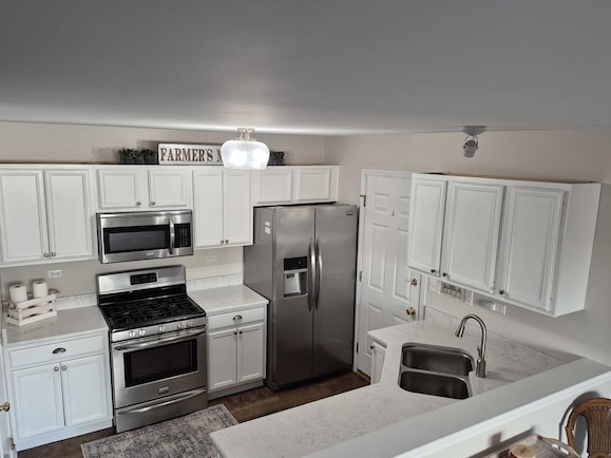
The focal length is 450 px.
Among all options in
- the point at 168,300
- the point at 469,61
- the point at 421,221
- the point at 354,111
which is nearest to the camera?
the point at 469,61

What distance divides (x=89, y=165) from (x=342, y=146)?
2.49 m

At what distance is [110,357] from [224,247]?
1.43 metres

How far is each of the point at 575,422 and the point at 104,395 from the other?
132 inches

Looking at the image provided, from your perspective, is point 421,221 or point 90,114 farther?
point 421,221

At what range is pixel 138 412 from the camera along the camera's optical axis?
12.1ft

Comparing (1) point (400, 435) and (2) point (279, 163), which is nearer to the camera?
(1) point (400, 435)

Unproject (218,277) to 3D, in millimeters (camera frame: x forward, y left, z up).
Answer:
(4642, 895, -497)

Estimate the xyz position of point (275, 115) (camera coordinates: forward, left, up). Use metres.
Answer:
(1.75, 0.11, 0.44)

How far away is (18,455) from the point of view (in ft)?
11.0

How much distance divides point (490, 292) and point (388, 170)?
65.9 inches

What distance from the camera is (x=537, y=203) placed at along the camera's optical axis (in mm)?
2614

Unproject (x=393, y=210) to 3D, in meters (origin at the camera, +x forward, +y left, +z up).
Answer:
(4.19, -0.81, 0.17)

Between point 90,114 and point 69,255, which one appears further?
point 69,255

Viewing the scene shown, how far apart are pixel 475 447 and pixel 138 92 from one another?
217 cm

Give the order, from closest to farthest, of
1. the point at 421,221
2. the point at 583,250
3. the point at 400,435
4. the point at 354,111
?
the point at 354,111, the point at 400,435, the point at 583,250, the point at 421,221

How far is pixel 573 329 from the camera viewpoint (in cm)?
284

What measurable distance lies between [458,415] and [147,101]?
77.5 inches

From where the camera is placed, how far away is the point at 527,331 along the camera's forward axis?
3085 millimetres

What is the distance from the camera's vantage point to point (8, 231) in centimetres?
331

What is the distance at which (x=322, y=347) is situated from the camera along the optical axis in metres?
4.56

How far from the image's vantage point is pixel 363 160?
4.53 meters

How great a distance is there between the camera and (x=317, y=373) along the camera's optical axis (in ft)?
15.0
